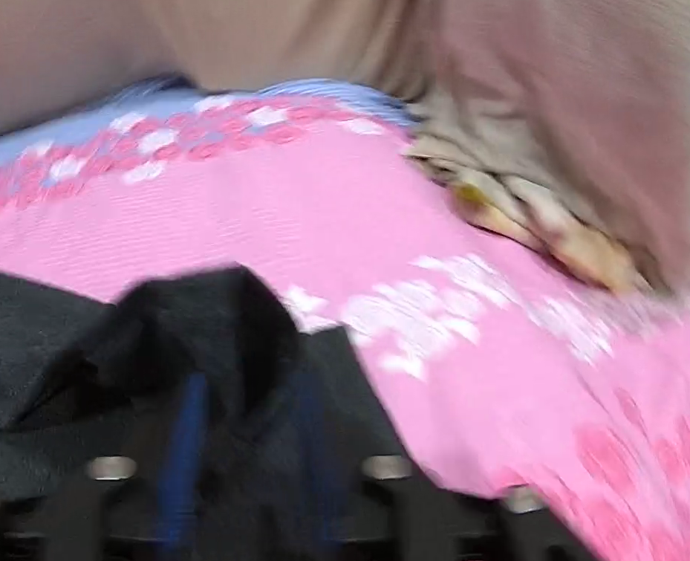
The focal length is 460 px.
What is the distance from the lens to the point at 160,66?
16.92 inches

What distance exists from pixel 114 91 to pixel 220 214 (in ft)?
0.961

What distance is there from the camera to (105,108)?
437mm

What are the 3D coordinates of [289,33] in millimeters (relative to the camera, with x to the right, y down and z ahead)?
(-46, -246, 408)

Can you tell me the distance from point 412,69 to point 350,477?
1.571 ft

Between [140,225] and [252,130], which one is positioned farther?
[252,130]

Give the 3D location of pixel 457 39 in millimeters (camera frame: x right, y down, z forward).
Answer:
(108, -205, 351)

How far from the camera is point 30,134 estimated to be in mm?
405

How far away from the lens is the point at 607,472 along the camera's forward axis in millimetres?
154

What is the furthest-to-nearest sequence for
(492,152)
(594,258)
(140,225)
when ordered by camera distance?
(492,152), (594,258), (140,225)

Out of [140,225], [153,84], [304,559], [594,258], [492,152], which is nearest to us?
[304,559]

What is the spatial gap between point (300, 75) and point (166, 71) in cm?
14.9

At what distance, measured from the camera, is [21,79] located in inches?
14.28

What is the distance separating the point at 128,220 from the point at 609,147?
1.130 feet

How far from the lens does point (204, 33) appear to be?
38.4cm

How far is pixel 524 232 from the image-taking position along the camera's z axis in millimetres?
333

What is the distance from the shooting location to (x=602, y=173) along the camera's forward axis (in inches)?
11.73

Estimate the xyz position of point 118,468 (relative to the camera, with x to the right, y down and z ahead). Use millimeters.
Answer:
(-39, 35, 70)

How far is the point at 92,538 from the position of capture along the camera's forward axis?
0.175ft

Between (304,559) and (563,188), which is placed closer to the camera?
(304,559)

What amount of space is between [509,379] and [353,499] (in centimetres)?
13.9

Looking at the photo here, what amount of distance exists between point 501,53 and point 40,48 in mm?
438

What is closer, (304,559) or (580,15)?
(304,559)
